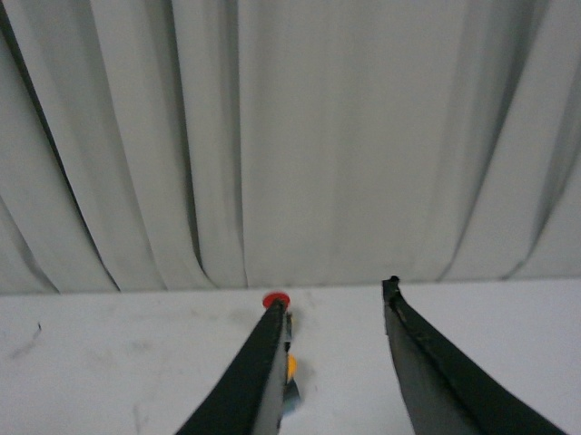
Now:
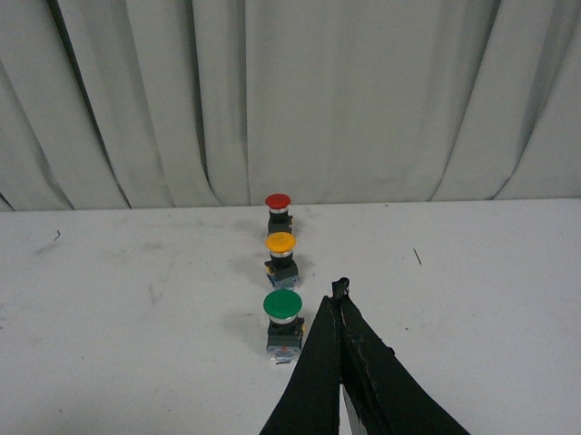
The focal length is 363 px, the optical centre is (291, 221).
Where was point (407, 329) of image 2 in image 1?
out of view
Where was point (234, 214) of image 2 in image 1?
[230, 300]
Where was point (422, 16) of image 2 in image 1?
[430, 108]
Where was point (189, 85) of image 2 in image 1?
[179, 177]
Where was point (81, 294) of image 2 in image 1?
[56, 417]
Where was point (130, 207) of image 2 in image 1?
[118, 290]
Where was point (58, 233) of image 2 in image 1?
[39, 327]
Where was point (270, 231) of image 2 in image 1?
hidden
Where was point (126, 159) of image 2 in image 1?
[113, 247]
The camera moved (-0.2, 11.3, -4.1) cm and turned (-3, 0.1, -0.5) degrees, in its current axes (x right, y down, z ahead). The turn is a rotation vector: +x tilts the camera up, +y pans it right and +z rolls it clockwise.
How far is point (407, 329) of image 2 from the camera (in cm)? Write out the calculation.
In image 1: out of view, so can't triangulate
Depth: about 41.9 cm
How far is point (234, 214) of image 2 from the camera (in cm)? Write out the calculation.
In image 1: (230, 300)
Lens distortion: small
Without the rotation = (230, 300) rotated by (3, -0.1, 0.5) degrees = (229, 280)
Disparity in y = 280 - 214 = 66 px
Pixels from centre = 280 - 221 = 59 px
Depth = (focal length * move down - pixels from centre * move ahead) / disparity = (363 * 11.3 - 59 * (-4.1)) / 66 = (4101.9 - (-241.9)) / 66 = 4343.8 / 66 = 65.8 cm
